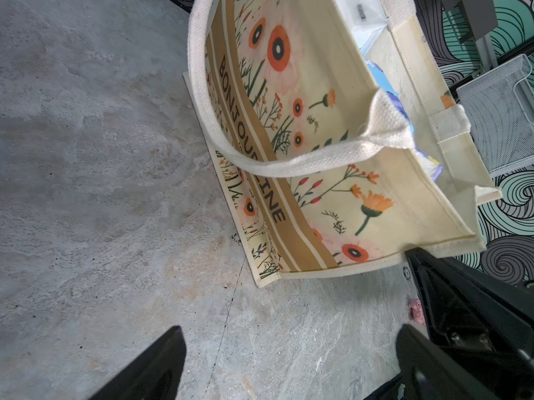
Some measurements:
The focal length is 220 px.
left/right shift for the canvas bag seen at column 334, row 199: 0.037 m to the right
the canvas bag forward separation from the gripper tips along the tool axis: 0.110 m
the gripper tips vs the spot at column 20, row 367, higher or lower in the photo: higher
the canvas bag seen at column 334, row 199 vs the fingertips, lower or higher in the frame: higher
